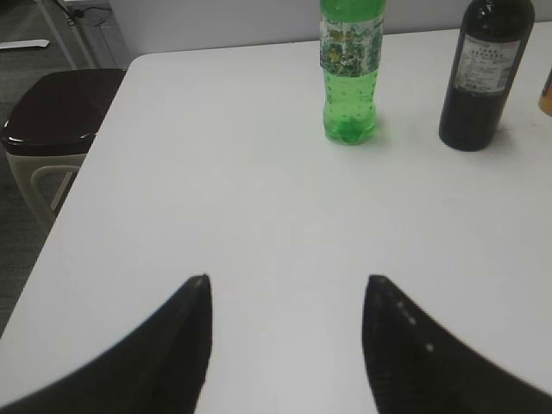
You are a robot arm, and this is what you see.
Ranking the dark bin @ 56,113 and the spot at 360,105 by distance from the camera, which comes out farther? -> the dark bin @ 56,113
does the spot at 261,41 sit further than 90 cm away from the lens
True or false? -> false
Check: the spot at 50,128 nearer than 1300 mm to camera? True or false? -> true
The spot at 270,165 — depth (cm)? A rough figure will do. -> 44 cm
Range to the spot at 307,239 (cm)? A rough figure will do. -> 37 cm
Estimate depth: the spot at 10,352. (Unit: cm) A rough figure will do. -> 33 cm
